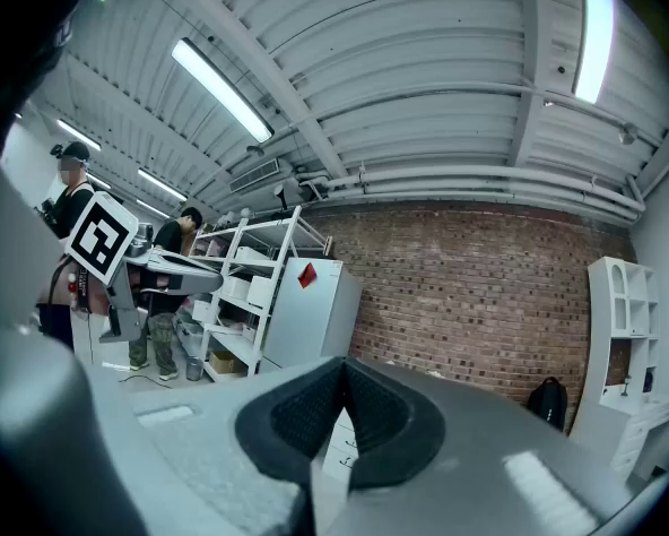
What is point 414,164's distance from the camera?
65.36 inches

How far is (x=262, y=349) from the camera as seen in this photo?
1.248m

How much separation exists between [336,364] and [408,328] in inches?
59.01

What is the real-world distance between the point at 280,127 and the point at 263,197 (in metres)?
1.108

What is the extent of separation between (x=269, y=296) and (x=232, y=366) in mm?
1037

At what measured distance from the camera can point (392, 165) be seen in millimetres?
1765

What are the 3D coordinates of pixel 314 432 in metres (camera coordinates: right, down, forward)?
(-0.012, 0.088, 0.070)

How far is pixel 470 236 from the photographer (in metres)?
1.344

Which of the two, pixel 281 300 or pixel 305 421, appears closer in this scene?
pixel 305 421

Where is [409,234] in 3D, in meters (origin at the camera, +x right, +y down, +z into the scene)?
(0.766, -0.346, 1.641)

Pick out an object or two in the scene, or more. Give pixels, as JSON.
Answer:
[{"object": "drawer fronts", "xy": [338, 452]}]

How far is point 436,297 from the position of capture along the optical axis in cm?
133.6

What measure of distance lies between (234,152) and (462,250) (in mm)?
3054

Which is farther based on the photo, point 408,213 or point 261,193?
point 261,193

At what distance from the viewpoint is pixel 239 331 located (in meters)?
1.769

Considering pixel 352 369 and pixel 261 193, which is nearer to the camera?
pixel 352 369

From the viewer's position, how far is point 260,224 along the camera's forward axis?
1728 mm

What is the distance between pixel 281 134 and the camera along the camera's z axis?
1662mm
